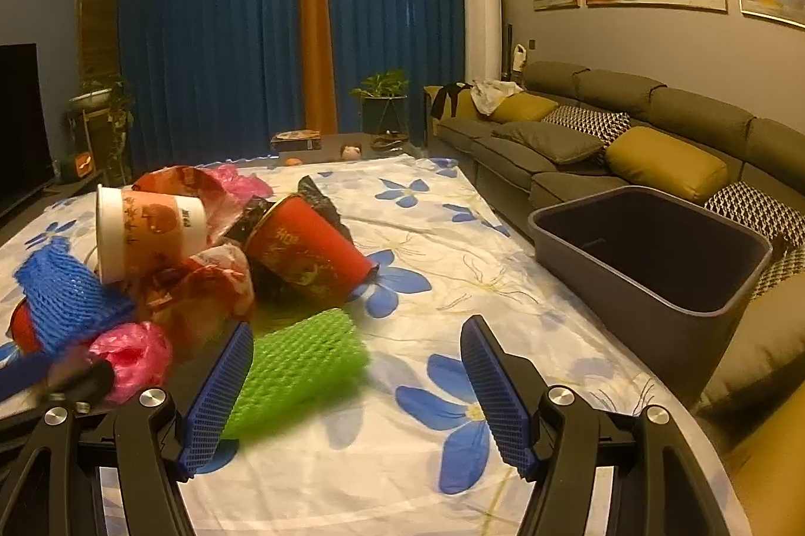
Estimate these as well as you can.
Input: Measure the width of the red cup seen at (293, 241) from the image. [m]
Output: roughly 0.053 meters
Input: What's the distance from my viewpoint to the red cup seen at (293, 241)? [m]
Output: roughly 0.255 meters
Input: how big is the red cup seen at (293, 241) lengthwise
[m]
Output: roughly 0.082 meters
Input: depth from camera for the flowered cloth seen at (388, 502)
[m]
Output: roughly 0.146 meters
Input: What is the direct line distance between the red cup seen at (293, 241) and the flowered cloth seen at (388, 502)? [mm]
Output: roughly 179 millimeters
